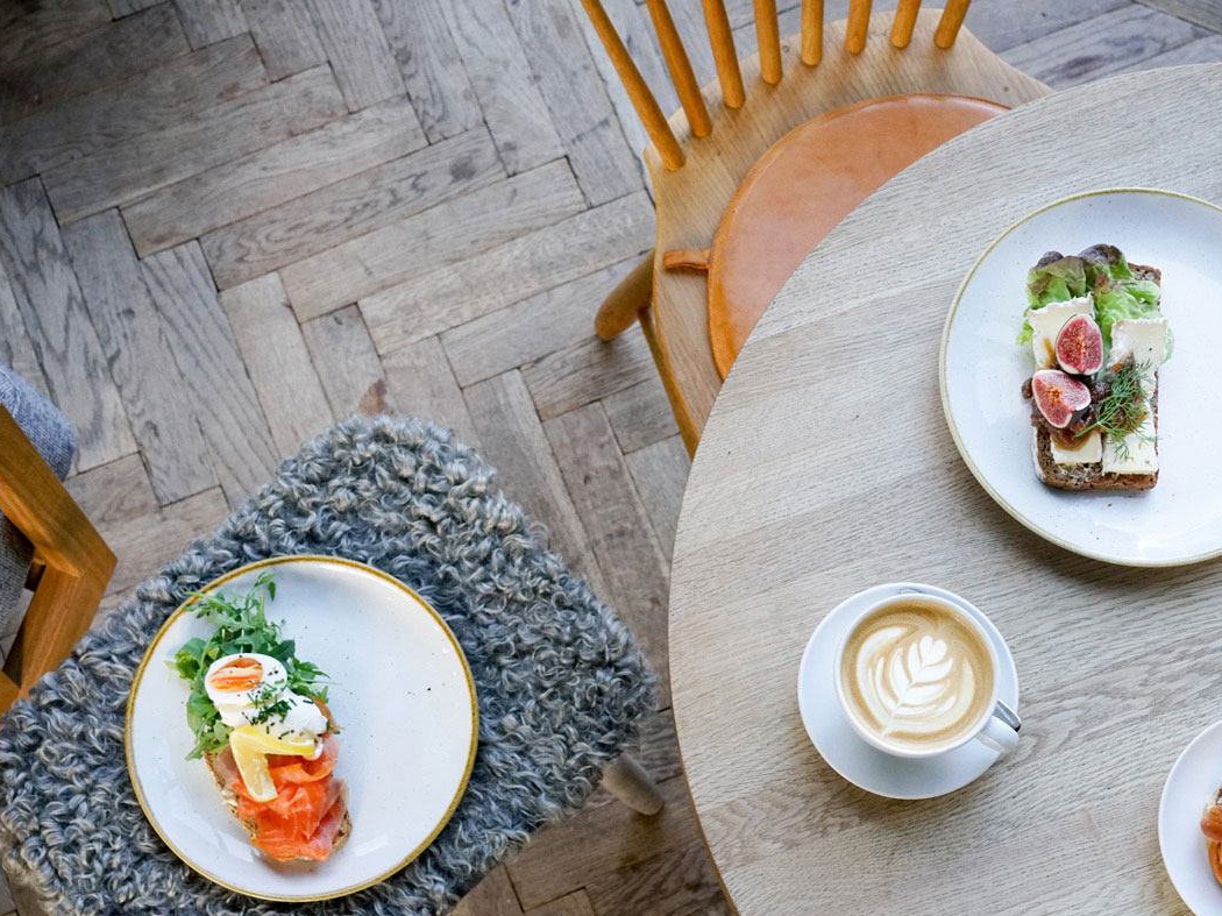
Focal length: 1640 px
measured distance the brown leather seat cushion seen at (814, 196) to the white saucer seen at (1205, 785) (centimeters): 57
measured distance the open-faced salmon sandwich seen at (263, 728) to the white ceramic plate seen at (1203, 385) (centimeters): 68
the open-faced fig sandwich seen at (1094, 369) breadth (centimeters): 9
the open-faced salmon sandwich seen at (263, 728) major axis length (centimeters): 20
true width of the open-faced salmon sandwich seen at (263, 728) (centimeters): 10
the open-faced fig sandwich seen at (1094, 369) longest dimension (centimeters): 16
the brown leather seat cushion seen at (814, 196) z distance from camera (centimeters): 133
